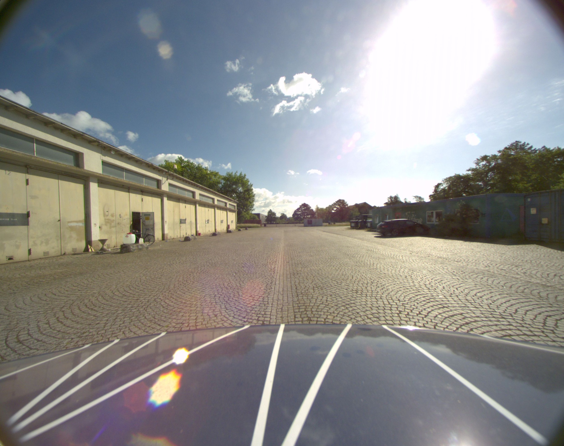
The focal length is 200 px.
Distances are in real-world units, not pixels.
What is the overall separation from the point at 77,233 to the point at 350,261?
12.6 metres

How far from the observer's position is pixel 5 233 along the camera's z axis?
272 inches

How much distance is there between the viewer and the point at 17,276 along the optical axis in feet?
19.8

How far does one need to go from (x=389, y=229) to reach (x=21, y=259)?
21175 mm

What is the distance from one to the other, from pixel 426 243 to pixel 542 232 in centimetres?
498

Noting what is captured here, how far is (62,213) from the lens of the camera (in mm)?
8671

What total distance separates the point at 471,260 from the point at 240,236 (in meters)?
18.3

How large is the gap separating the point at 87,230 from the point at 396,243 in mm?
18283

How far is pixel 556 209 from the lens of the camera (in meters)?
9.74

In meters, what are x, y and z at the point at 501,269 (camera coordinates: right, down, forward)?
(7.34, 1.50, 6.66)

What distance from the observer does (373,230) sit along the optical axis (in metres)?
27.6

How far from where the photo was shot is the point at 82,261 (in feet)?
27.2

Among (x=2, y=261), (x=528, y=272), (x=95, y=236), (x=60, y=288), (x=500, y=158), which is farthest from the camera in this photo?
(x=500, y=158)

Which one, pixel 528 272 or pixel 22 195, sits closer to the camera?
pixel 528 272

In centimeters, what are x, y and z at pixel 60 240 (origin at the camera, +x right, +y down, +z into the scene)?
(-964, 67, 857)

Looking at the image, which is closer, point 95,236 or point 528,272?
point 528,272

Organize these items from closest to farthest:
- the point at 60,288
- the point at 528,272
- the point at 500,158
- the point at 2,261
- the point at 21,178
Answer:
the point at 60,288
the point at 528,272
the point at 2,261
the point at 21,178
the point at 500,158

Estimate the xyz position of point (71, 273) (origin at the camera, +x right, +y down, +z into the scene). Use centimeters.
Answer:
(-674, 153, 630)

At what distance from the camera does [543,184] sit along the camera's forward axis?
46.3m

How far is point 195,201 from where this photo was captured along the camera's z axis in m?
21.4

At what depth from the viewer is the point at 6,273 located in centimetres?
638

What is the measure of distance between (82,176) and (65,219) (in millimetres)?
2140

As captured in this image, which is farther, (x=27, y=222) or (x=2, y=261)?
(x=27, y=222)
